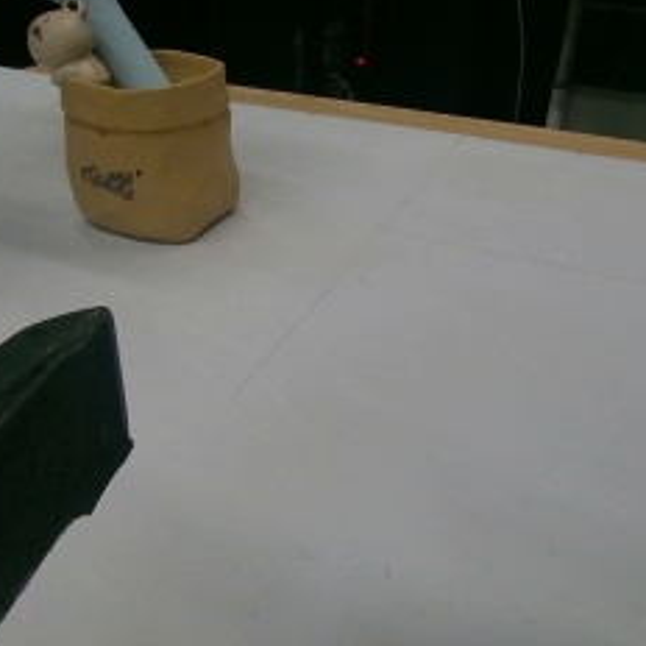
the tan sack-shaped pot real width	7.7 cm
